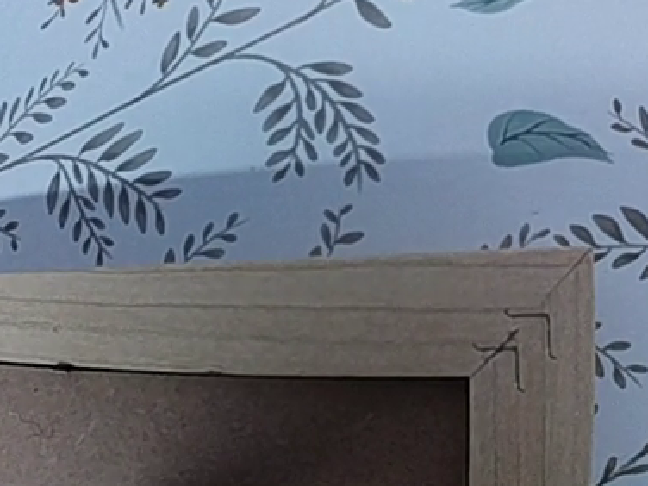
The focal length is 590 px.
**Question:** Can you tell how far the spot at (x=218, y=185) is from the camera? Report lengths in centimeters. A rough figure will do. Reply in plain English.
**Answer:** The spot at (x=218, y=185) sits 12 cm from the camera.

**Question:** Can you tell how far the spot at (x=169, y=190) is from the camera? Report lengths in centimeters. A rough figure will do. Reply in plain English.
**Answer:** The spot at (x=169, y=190) sits 12 cm from the camera.

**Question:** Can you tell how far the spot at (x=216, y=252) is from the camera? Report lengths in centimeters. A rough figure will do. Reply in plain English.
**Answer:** The spot at (x=216, y=252) sits 12 cm from the camera.

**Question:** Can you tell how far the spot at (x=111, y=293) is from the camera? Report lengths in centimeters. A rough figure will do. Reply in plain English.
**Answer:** The spot at (x=111, y=293) sits 10 cm from the camera.

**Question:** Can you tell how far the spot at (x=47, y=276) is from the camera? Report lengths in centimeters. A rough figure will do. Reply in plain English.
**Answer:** The spot at (x=47, y=276) sits 10 cm from the camera.

